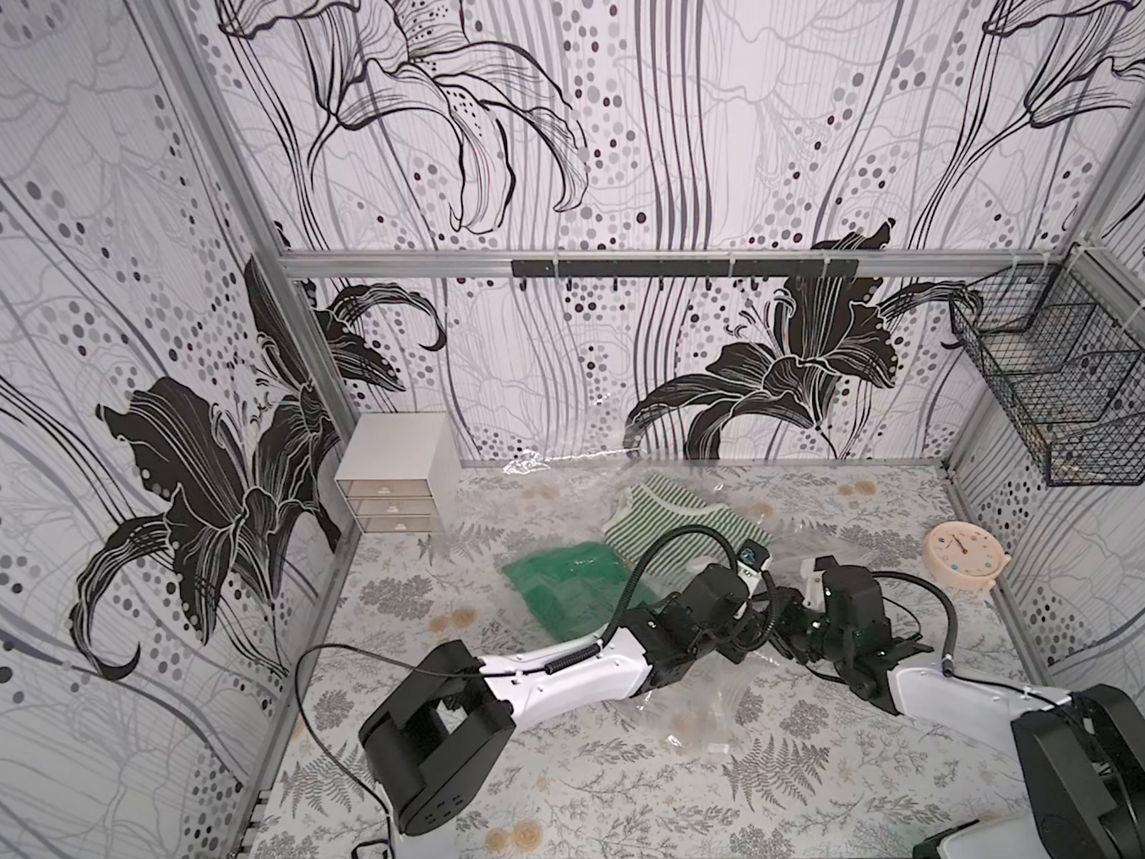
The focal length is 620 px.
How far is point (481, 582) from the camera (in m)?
1.058
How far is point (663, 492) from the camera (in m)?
1.175
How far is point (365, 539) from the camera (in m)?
1.122
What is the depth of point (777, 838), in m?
0.802
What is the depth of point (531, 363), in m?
1.101
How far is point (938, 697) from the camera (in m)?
0.592
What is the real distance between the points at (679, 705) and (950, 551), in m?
0.545
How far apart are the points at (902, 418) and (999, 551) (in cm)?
30.9
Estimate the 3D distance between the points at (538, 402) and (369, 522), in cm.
38.3
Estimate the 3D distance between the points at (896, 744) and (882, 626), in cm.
26.4
